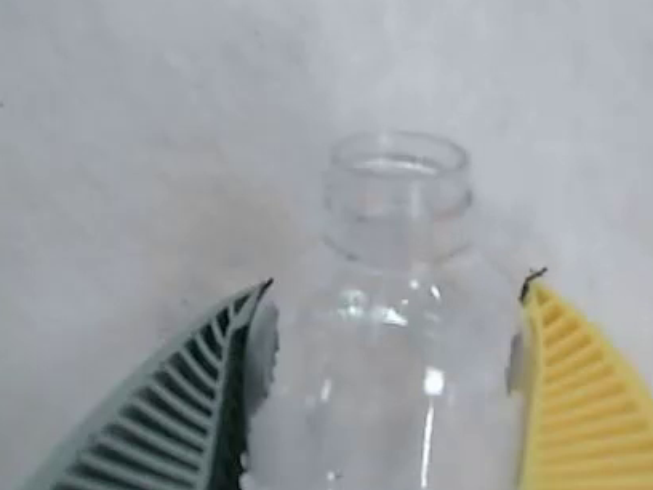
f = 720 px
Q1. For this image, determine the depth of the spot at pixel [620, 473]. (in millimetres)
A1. around 87 mm

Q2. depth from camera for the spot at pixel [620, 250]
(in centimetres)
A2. around 13.6 cm

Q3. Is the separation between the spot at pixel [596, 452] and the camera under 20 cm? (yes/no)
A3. yes

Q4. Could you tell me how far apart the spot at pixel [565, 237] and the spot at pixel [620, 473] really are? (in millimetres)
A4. around 59 mm

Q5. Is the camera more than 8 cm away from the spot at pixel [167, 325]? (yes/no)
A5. yes

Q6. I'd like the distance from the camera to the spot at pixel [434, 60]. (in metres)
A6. around 0.136 m

